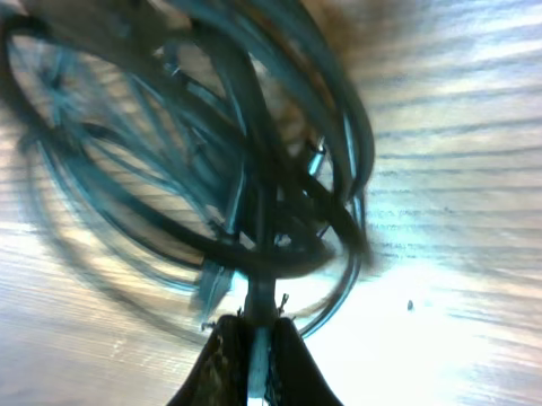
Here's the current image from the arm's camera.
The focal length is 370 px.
Which is farther from the spot the photo was taken from, the spot at pixel (256, 118) or the spot at pixel (140, 311)? Tell me briefly.
=> the spot at pixel (140, 311)
Which is farther from the spot the photo was taken from, the spot at pixel (328, 377) or the spot at pixel (209, 208)? Tell me briefly.
=> the spot at pixel (328, 377)
Which is farther from the spot the photo was taken from, the spot at pixel (221, 214) or the spot at pixel (300, 124)? Tell me briefly.
=> the spot at pixel (221, 214)
In this picture, how far from the camera is the spot at pixel (47, 168) in centimeters? Tell me briefly.
=> The spot at pixel (47, 168) sits about 17.0 cm away.
